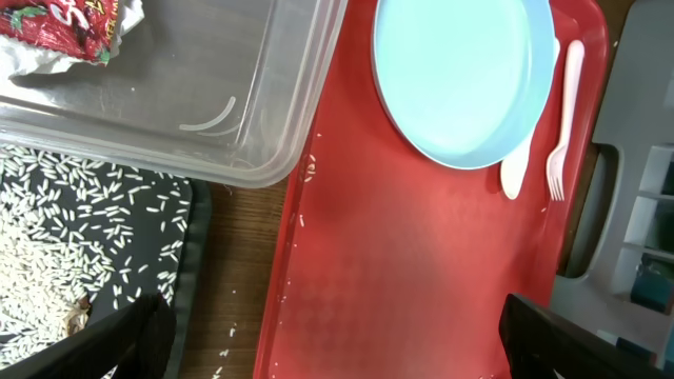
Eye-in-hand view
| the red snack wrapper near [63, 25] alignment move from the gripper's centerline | Left 126 millimetres / up 72 millimetres |
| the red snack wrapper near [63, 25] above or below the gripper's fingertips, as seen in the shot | Above |
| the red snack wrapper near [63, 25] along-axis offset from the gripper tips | 103 millimetres |
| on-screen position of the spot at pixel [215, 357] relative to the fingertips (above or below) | Below |
